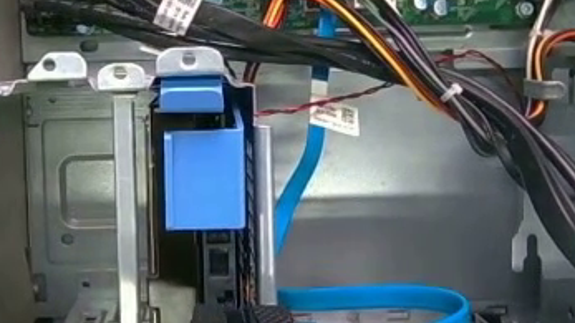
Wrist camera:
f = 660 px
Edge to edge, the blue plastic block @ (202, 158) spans 0.8 in.
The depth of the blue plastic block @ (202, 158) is 6.8 in.
